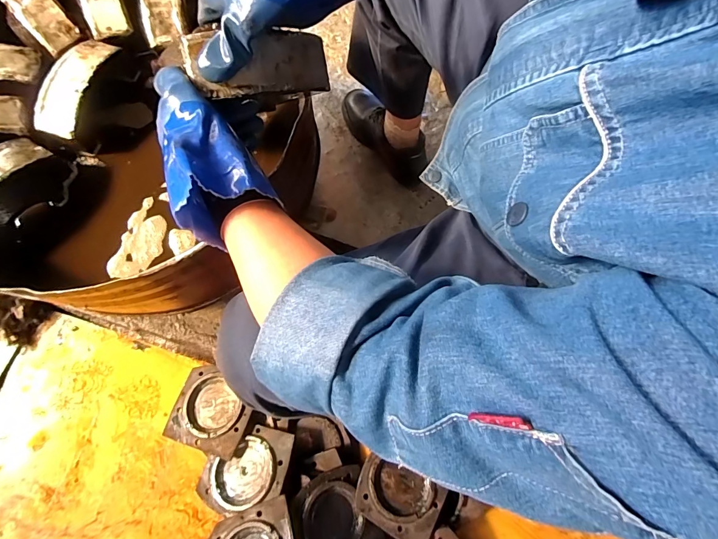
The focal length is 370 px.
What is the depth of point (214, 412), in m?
0.784
